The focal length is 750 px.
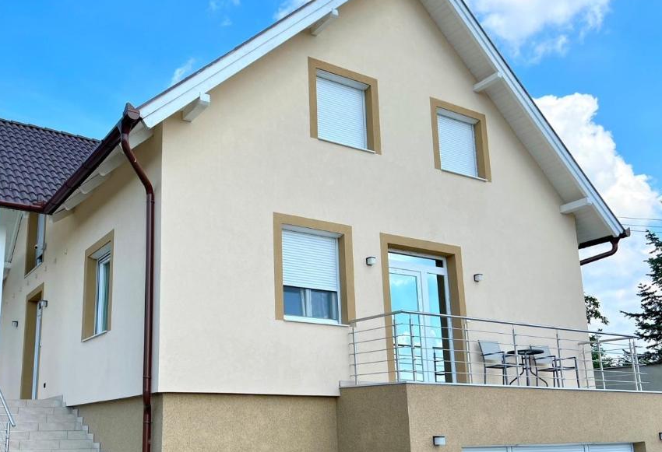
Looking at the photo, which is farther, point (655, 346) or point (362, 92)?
point (655, 346)

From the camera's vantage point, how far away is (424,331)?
1152 cm

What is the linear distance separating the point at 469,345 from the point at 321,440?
3.38 metres

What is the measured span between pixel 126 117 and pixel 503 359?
22.9ft

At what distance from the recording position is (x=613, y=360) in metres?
19.7

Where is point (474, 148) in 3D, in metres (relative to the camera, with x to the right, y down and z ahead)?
(2.79, -1.50, 14.65)

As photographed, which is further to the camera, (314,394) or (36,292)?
(36,292)

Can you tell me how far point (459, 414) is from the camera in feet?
33.2

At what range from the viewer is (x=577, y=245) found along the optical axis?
1549 cm

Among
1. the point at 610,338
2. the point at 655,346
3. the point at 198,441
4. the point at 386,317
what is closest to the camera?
the point at 198,441

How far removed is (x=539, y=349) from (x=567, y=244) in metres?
3.60

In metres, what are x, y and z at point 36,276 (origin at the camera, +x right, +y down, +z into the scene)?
(-6.18, 1.06, 15.50)

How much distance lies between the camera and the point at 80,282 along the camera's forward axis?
12.7 metres

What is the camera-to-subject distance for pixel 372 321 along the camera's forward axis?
38.5 feet

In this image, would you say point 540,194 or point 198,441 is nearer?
point 198,441

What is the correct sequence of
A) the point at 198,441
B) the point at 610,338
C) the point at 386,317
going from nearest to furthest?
the point at 198,441, the point at 386,317, the point at 610,338

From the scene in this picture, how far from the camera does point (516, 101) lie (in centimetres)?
1465

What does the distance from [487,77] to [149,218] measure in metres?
7.67

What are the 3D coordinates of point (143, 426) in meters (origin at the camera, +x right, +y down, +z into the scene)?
(-2.40, 2.57, 9.54)

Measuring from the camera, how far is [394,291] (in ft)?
41.0

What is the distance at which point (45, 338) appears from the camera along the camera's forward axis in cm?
1413

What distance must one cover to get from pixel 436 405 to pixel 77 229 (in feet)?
24.1

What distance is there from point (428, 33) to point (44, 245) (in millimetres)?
8816
